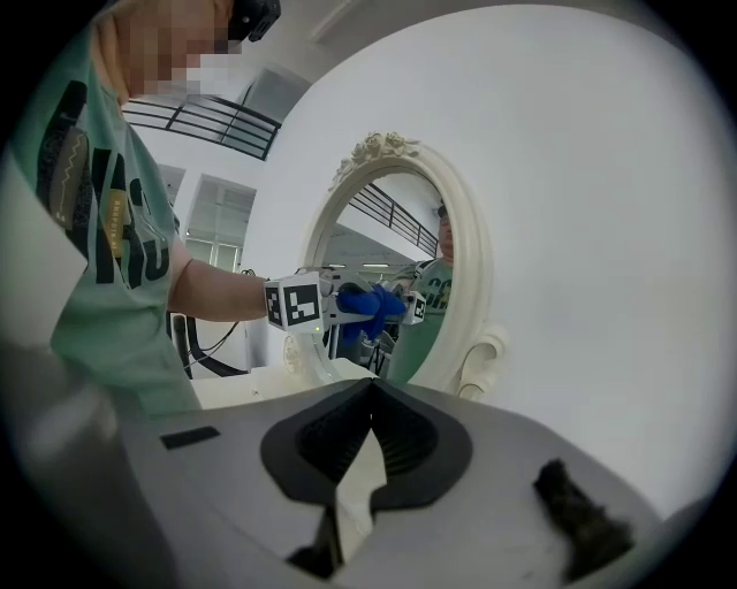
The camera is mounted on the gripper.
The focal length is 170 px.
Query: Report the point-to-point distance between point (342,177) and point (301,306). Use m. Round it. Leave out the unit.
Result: 0.40
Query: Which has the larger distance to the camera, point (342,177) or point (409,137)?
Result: point (342,177)
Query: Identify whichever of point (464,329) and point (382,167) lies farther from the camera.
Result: point (382,167)
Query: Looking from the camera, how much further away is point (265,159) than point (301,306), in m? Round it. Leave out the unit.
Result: 1.75
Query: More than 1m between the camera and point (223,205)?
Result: yes
